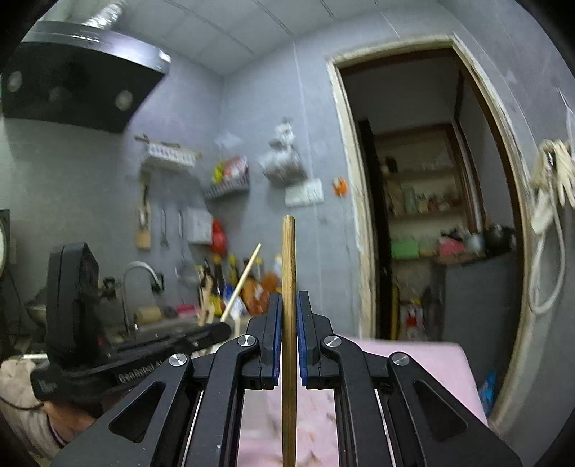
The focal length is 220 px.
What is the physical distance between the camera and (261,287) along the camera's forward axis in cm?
87.1

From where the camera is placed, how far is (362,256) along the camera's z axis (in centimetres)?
79.1

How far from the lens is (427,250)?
5.451ft

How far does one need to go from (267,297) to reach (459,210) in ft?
6.088

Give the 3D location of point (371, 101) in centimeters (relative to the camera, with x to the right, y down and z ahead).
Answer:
(76.2, -119.8, 164.0)

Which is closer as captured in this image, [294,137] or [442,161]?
[294,137]

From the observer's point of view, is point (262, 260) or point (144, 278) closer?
point (144, 278)

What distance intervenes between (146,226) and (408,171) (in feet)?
6.747

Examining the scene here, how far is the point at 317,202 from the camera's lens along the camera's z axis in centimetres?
88.7

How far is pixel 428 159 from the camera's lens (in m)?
1.726

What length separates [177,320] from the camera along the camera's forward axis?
0.799 m

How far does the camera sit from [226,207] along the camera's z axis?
46.15 inches

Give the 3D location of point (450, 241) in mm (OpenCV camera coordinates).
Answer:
(1302, 55, 1421)

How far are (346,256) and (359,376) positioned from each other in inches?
30.86

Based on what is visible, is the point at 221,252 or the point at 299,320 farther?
the point at 221,252

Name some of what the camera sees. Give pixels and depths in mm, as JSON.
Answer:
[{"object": "darker bamboo chopstick", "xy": [288, 259], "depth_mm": 145}]

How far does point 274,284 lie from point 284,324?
0.757 meters

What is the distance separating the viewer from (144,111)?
80.7cm
